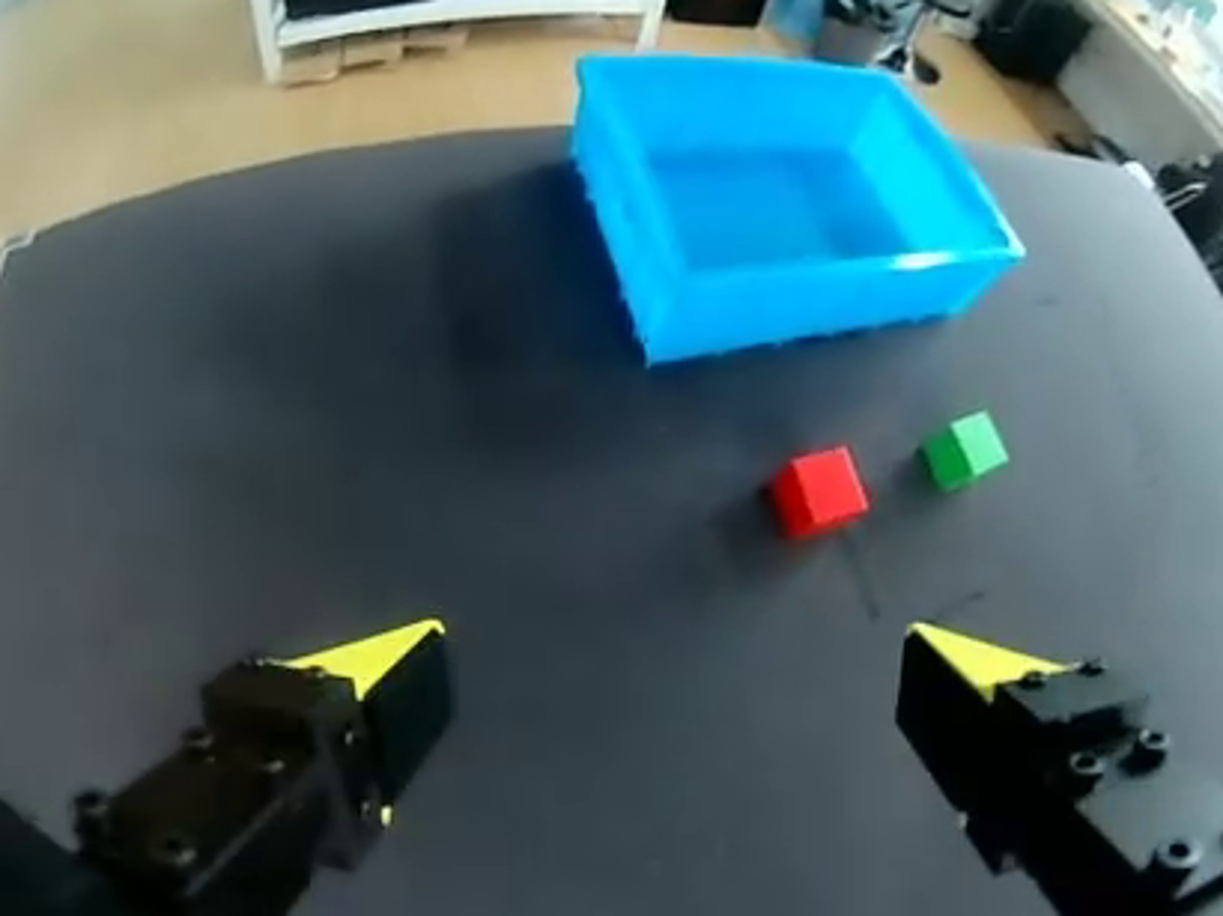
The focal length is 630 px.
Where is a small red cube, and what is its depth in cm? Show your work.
Pixel: (818, 496)
Endpoints: (778, 505), (857, 479)
Span in the image = √((857 - 778)² + (505 - 479)²) = 83 px
Physical span ≈ 3.8 cm
Distance from the camera = focal length × physical span / span in the image = 630 × 3.8 / 83 = 28.8 cm
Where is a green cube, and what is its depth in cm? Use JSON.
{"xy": [964, 449], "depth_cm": 29.5}
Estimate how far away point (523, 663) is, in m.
0.232
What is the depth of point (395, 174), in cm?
33.1
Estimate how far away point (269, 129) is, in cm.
121.3
